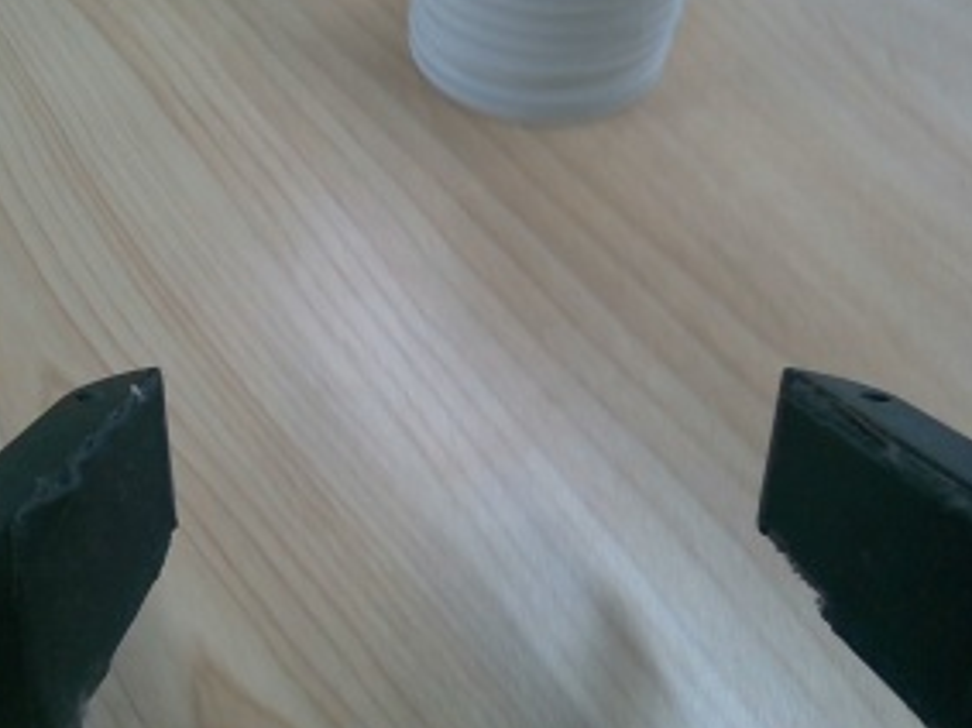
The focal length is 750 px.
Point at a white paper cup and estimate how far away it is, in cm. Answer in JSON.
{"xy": [540, 25], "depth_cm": 17.4}
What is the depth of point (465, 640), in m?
0.132
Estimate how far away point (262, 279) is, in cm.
17.3
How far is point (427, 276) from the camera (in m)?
0.173
